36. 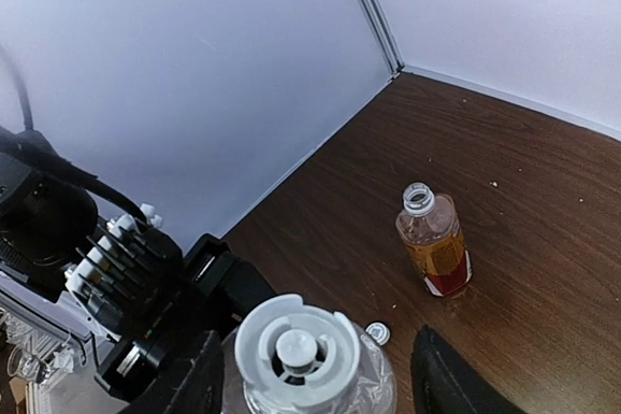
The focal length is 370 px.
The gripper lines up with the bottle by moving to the right.
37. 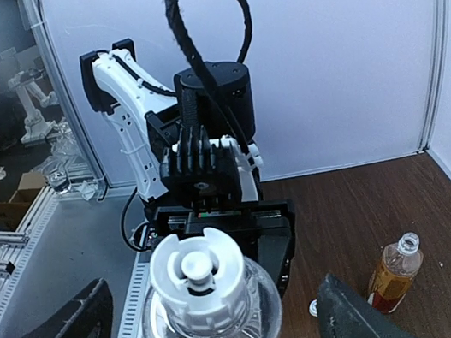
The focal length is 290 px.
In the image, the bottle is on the right.
